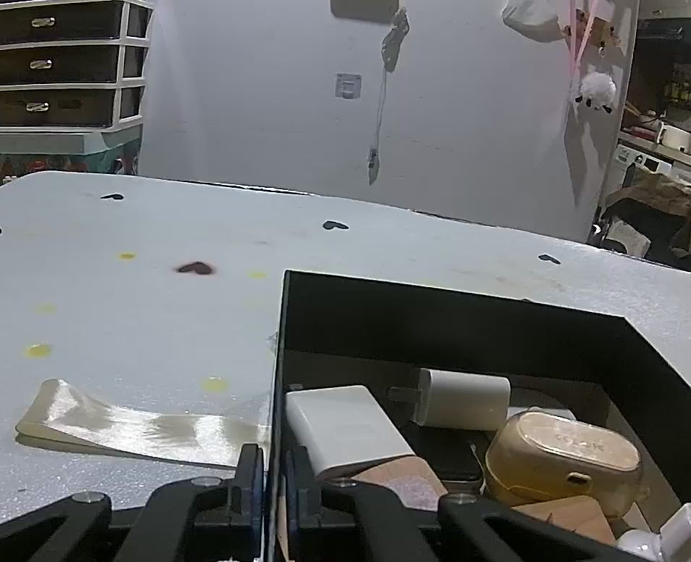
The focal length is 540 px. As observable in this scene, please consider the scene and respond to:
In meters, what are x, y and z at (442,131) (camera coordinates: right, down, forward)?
(0.223, -0.337, 1.180)

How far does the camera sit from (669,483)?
21.2cm

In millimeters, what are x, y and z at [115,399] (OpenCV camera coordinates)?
(-112, 57, 244)

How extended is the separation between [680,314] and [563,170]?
761mm

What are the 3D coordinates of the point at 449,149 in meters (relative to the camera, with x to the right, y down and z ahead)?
(0.238, -0.298, 1.194)

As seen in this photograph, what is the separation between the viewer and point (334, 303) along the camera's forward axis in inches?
10.26

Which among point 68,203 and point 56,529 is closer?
point 56,529

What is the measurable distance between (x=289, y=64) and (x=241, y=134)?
19.5 cm

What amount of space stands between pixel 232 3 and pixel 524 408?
1.102 m

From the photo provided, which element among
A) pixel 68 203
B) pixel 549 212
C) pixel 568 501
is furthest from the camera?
pixel 549 212

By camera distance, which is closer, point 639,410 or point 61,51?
point 639,410

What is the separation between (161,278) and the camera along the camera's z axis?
38.3 centimetres

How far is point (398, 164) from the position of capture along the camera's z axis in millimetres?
1208

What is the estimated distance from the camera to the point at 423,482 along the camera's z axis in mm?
187

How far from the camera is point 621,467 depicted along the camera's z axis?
0.196 m

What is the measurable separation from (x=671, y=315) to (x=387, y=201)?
801mm

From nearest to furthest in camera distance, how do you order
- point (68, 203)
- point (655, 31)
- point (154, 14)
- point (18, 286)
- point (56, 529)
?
point (56, 529) < point (18, 286) < point (68, 203) < point (154, 14) < point (655, 31)

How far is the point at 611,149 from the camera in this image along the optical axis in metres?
1.187

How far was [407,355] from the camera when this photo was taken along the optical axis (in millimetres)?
276

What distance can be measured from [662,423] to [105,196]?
22.10 inches

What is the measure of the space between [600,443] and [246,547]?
17.7 centimetres

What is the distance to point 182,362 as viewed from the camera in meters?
0.286
